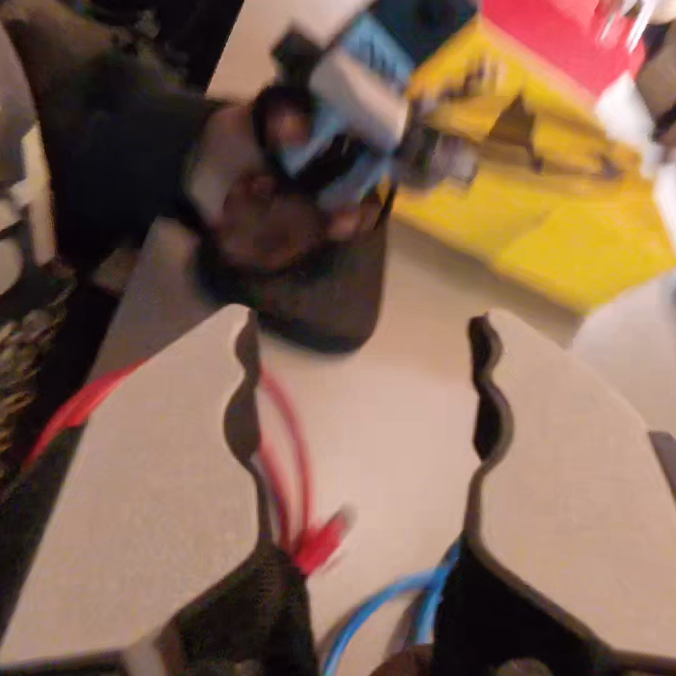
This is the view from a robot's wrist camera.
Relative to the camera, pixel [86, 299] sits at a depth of 35.6 centimetres.
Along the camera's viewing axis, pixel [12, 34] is 35.2 centimetres out.
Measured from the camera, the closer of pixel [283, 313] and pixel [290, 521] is pixel [290, 521].
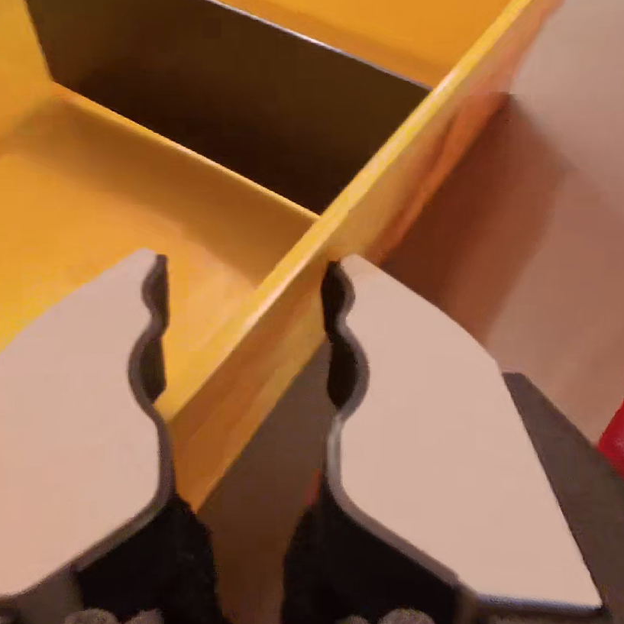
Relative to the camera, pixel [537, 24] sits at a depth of 22.0 centimetres.
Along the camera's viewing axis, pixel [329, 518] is 7.7 centimetres out.
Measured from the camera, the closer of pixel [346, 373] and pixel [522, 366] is pixel [346, 373].
